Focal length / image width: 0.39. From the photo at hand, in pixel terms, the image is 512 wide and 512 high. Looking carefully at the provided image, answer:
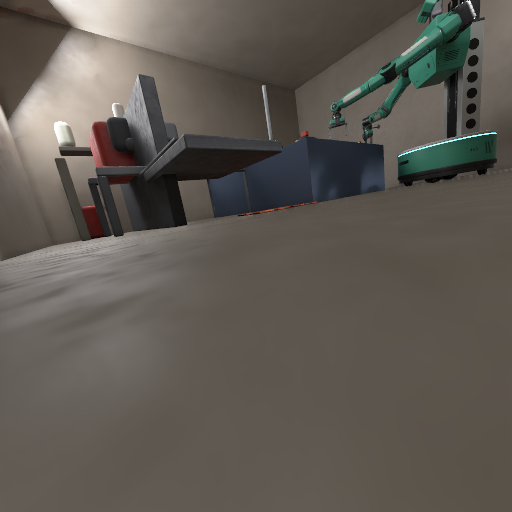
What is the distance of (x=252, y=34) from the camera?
100.56 inches

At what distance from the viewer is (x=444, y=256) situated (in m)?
0.10

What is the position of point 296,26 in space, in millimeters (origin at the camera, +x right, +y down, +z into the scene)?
(468, -2655, 2545)

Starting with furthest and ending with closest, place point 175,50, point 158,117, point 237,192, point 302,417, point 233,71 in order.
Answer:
point 233,71
point 175,50
point 237,192
point 158,117
point 302,417

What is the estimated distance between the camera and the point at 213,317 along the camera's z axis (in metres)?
0.07

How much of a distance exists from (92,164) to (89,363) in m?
2.91

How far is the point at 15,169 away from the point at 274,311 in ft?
7.39

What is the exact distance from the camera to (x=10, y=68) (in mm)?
1875

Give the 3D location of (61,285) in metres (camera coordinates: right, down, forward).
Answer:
(-0.150, 0.023, 0.170)

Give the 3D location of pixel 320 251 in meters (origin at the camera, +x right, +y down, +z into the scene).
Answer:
(0.041, -0.003, 0.141)

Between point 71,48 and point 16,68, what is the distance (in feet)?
1.70

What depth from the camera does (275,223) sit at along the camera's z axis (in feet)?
1.33

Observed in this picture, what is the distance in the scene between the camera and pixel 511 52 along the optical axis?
2.15 metres

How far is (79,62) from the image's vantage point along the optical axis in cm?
214.8

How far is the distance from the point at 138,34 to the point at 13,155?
181.4 cm

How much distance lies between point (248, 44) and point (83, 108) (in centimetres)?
204.2

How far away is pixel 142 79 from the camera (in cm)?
114.6

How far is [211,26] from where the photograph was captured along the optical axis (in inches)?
92.64

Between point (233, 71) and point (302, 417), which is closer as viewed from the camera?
point (302, 417)

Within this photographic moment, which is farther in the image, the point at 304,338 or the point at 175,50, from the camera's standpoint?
the point at 175,50

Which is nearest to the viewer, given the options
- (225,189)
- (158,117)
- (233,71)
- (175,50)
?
(158,117)

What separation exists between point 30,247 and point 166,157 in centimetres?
89.1

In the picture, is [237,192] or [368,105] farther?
[368,105]
